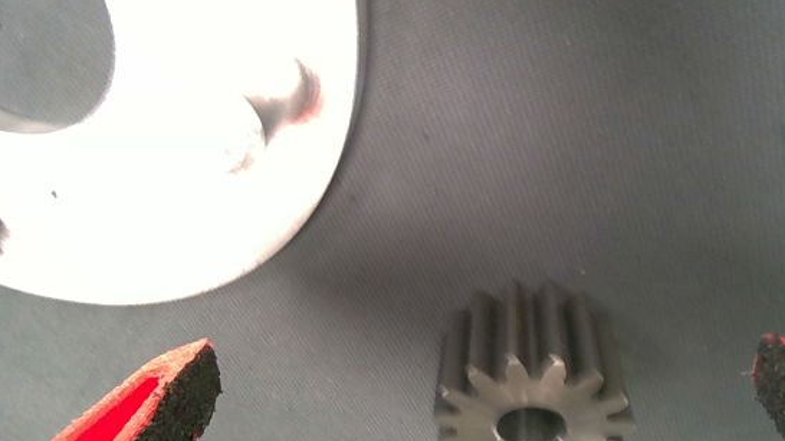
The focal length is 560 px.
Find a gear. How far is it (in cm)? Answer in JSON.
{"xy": [535, 378], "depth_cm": 10.7}
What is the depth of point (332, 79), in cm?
9.8
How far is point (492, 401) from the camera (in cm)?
11.1
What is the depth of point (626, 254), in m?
0.119
